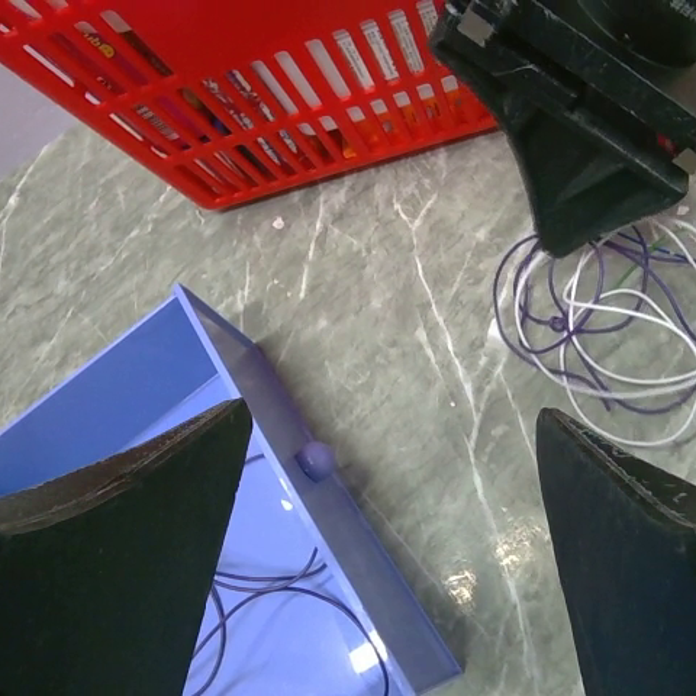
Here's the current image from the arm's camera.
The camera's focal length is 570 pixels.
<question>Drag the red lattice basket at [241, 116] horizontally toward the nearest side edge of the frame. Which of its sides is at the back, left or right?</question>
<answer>right</answer>
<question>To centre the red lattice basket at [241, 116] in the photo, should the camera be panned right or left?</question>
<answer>left</answer>
